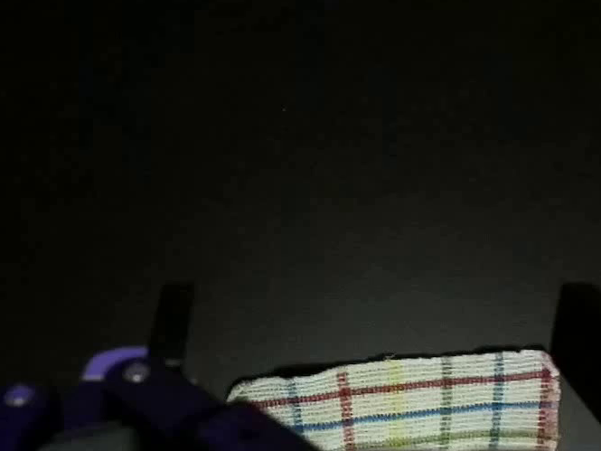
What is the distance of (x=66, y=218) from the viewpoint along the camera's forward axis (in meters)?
0.504

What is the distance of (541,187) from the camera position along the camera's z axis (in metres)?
0.520

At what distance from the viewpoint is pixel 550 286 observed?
0.546 meters

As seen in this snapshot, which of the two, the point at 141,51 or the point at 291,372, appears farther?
the point at 291,372

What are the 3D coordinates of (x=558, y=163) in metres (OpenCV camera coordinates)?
(0.193, -0.047, 0.515)

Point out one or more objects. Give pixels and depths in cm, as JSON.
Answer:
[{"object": "checked cloth", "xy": [424, 402], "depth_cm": 56.9}, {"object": "round black table", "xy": [288, 149], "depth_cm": 49.9}]

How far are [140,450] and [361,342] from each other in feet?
1.485

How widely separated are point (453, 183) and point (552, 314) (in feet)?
0.468

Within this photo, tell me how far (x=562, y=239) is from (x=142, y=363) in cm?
47.8

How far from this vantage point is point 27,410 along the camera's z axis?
0.100 metres

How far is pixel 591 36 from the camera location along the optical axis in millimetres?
489

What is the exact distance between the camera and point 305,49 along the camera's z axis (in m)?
0.479

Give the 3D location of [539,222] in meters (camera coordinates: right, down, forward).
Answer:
(0.184, -0.002, 0.528)

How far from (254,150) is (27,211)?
0.182 metres

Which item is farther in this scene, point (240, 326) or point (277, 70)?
point (240, 326)

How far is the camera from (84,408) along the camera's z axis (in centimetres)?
11.2

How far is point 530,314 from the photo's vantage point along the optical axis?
552mm
